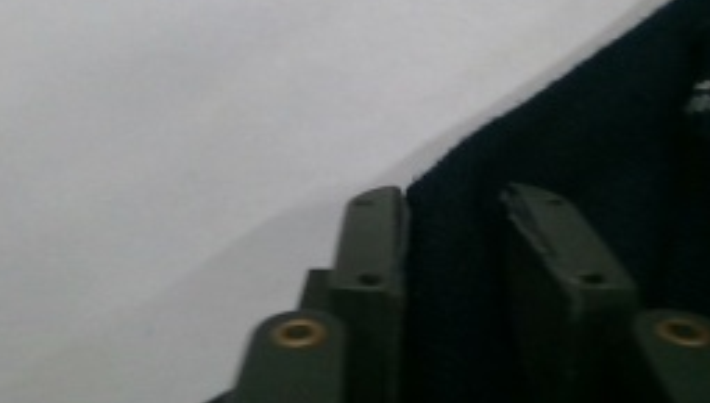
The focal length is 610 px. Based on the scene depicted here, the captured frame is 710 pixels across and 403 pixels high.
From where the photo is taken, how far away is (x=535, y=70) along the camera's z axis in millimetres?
135

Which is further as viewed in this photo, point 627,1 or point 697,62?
point 627,1

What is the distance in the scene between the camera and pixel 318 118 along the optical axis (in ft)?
0.414

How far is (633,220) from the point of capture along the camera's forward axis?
10.7cm

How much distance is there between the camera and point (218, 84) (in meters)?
0.129

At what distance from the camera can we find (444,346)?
3.45 inches

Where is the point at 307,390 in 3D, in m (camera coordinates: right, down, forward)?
(-0.005, 0.019, 0.062)

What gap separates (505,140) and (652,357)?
2.01 inches

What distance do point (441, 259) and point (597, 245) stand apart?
0.077 ft

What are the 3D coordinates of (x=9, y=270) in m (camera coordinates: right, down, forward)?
(-0.060, 0.012, 0.109)

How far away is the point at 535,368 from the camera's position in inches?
3.21

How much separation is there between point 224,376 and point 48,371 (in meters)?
0.028

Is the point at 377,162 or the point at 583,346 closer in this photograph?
the point at 583,346

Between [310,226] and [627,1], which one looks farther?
[627,1]

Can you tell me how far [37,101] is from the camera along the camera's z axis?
4.91 inches

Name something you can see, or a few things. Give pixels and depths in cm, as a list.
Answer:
- navy knit [580,148]: 10.8 cm
- white sheet [82,79]: 12.7 cm

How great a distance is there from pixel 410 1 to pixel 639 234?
0.245 ft

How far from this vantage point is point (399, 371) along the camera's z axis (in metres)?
0.078
